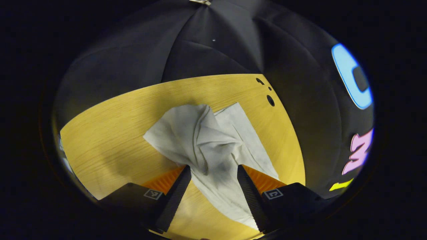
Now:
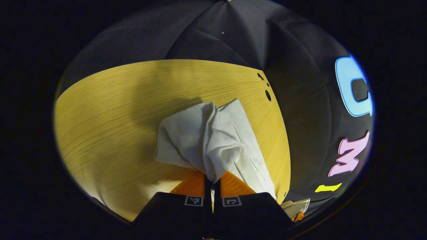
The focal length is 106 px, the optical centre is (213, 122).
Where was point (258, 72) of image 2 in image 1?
[257, 77]
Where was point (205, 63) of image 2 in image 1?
[194, 80]
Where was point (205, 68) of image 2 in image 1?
[194, 85]
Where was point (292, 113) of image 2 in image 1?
[299, 114]
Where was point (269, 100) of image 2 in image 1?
[272, 105]
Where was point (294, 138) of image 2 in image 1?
[304, 140]
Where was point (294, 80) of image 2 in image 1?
[295, 79]
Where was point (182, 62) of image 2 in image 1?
[169, 83]
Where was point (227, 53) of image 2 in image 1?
[224, 62]
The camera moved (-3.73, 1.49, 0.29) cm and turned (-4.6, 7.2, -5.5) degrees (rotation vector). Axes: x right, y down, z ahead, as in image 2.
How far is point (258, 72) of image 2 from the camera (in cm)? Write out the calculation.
Match in image 1: (257, 77)
Lens distortion: too large to triangulate
Depth ≈ 41.8 cm
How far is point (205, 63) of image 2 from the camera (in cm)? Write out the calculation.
Match in image 1: (194, 80)
Lens distortion: too large to triangulate
Depth ≈ 18.2 cm
